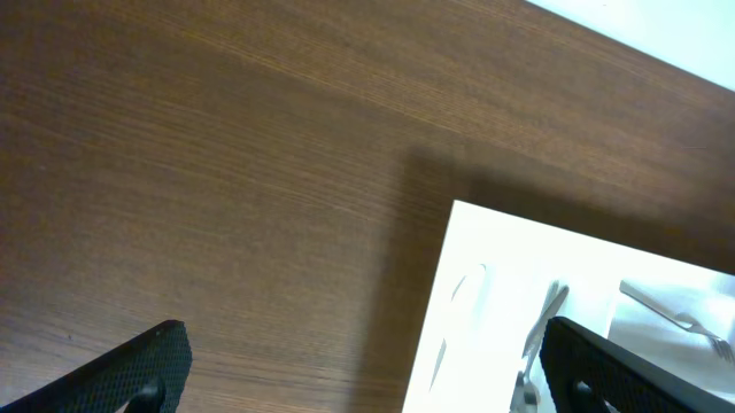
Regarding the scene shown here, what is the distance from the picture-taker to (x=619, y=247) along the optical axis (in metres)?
0.336

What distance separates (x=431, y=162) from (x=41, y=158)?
0.320 m

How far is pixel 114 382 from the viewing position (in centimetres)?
6.8

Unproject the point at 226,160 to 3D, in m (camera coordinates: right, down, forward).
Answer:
(-0.121, -0.040, 0.315)

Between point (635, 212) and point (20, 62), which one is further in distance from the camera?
point (635, 212)

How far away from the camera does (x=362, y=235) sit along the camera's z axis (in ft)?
1.115

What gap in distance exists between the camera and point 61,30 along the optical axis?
0.944 feet

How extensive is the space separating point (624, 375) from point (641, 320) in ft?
1.394

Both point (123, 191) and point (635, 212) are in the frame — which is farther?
point (635, 212)

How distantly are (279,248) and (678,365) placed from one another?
45.3cm

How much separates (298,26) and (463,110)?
16.9 centimetres

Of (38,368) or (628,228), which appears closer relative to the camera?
(38,368)

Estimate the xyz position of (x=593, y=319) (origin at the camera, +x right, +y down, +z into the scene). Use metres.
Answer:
(0.213, 0.107, 0.353)

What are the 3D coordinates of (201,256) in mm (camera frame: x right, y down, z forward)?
(-141, 41, 312)

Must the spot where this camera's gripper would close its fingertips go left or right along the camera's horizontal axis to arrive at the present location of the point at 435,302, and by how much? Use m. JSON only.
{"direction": "right", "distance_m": 0.060}

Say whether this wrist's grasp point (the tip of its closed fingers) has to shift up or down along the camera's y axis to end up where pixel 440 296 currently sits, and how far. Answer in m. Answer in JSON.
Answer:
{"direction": "down", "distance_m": 0.049}

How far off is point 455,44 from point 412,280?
229mm

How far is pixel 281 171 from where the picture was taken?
0.324 m

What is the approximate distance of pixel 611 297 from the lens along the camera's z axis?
1.126ft

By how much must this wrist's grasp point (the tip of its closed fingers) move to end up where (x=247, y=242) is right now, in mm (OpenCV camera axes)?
(-104, -3, 224)

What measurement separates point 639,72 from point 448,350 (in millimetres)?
359

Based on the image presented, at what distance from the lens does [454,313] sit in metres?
0.354

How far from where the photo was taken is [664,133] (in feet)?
1.336

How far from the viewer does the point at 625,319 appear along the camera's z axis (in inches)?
15.52

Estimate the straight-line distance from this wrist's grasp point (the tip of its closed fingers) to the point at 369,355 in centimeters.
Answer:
26.8
